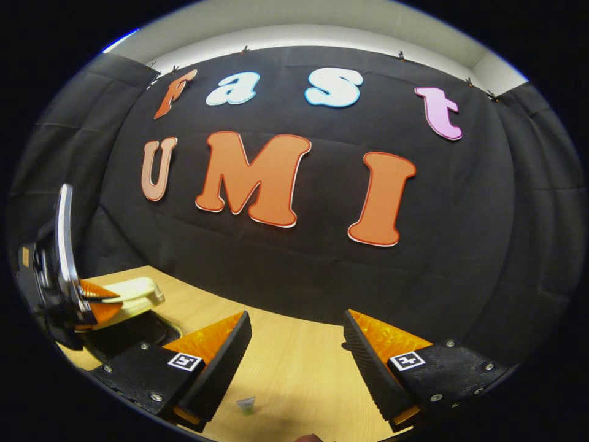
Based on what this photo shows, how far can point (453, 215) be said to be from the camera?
466mm

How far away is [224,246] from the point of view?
2.055 ft

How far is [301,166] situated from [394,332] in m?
0.515

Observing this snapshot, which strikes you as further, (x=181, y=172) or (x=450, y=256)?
(x=181, y=172)

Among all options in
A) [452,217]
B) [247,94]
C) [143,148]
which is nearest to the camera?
[452,217]

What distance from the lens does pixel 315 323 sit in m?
0.613

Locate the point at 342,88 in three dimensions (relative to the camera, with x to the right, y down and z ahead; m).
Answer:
(0.156, -0.494, 0.491)

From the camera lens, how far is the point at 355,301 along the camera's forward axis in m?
0.570

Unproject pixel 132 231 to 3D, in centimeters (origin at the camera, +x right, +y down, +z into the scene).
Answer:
(-80.5, 4.9, 72.5)

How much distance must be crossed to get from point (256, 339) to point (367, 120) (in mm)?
807

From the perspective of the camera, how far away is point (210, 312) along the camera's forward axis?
1.824 feet

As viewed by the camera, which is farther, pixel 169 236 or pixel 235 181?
pixel 169 236

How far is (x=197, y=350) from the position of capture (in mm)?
78

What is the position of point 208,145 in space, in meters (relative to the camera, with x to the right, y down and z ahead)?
(-0.301, -0.300, 0.595)

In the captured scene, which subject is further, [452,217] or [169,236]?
[169,236]

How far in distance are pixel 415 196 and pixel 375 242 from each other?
197 millimetres

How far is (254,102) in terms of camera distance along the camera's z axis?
1.827 ft

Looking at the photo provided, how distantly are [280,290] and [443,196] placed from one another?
0.628m

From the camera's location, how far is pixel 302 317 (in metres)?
0.621

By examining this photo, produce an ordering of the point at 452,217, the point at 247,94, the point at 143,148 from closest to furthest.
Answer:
the point at 452,217
the point at 247,94
the point at 143,148

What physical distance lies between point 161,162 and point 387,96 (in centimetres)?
88.3

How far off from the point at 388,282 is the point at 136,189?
111.6 centimetres

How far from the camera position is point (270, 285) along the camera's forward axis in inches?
24.33
